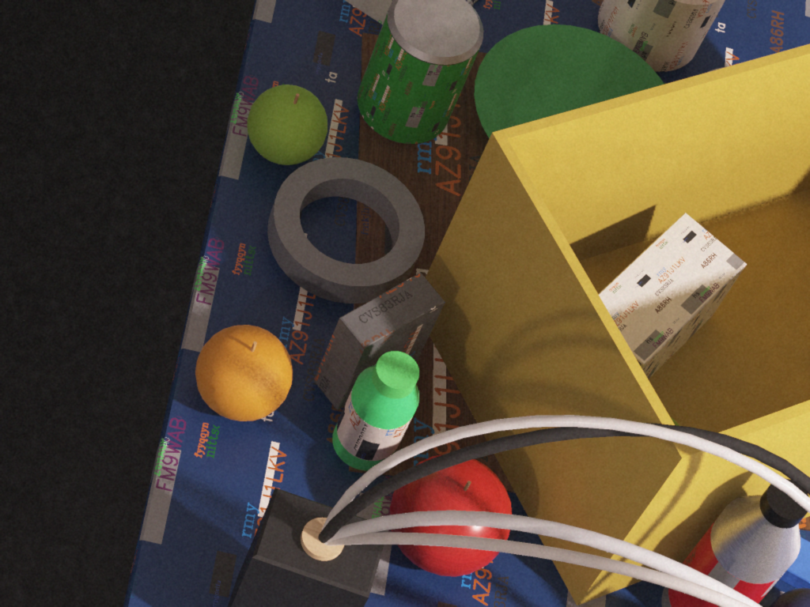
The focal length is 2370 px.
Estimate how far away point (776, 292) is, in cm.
184.1
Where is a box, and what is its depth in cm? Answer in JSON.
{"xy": [378, 334], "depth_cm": 162.8}
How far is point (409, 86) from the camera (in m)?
1.772
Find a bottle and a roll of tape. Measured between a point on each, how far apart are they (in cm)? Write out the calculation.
Bottle: pixel (377, 411), depth ≈ 161.0 cm
Roll of tape: pixel (365, 190), depth ≈ 178.3 cm
Difference across the image ≈ 15.9 cm
Depth difference = 178.3 - 161.0 = 17.3 cm
Distance = √(difference across the image² + depth difference²) = √(15.9² + 17.3²) = 23.5 cm
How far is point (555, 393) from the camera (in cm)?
159.8
